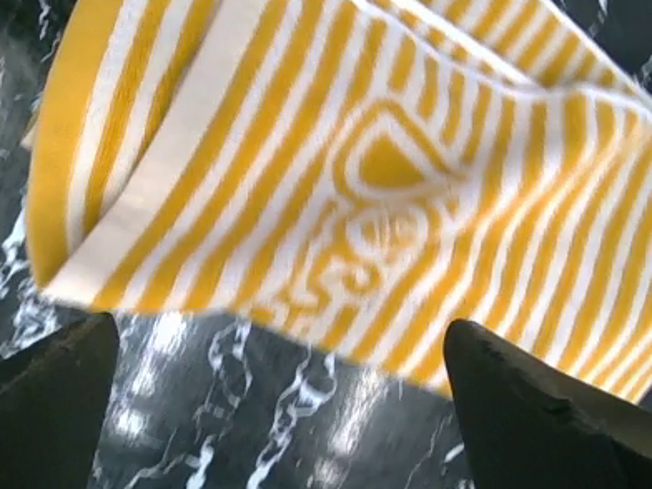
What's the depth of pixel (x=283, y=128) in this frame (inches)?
10.8 in.

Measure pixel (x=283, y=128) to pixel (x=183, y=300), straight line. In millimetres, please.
83 mm.

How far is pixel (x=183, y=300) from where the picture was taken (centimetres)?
26.0 cm.

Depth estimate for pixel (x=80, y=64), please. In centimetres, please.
24.2 cm.

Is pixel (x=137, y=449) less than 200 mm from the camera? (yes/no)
No.

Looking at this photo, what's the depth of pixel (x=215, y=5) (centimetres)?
26.0 cm.

